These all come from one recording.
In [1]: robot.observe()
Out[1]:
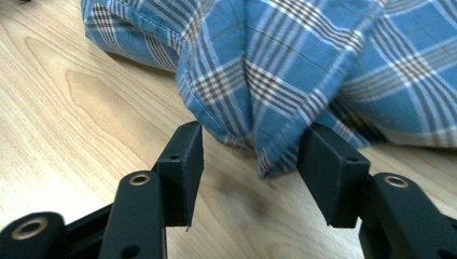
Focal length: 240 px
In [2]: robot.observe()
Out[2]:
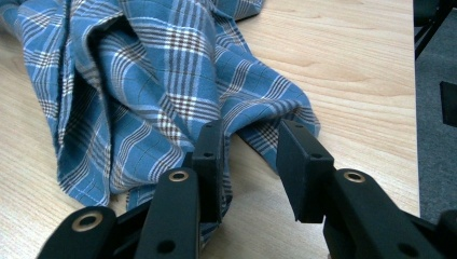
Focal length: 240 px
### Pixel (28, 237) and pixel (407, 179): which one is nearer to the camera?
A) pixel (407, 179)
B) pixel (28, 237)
B)

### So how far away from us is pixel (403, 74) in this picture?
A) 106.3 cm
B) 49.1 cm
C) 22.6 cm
C)

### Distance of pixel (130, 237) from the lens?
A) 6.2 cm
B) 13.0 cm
A)

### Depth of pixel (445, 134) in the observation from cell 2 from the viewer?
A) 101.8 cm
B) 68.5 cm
A)

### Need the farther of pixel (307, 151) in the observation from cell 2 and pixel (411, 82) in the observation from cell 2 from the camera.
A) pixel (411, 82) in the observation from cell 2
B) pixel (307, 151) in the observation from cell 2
A)

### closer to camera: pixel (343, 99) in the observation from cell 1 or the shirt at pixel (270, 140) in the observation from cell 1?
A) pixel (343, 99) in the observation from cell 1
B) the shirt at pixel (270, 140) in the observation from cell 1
B)

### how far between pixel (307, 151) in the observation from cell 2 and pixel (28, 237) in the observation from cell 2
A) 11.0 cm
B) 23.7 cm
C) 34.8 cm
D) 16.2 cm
D)

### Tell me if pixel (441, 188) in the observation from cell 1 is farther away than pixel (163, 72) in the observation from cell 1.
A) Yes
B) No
B)

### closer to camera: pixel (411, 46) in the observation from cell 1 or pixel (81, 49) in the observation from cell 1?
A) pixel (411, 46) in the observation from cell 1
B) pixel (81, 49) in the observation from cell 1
A)

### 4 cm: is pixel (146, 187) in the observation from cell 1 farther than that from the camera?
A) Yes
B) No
A)

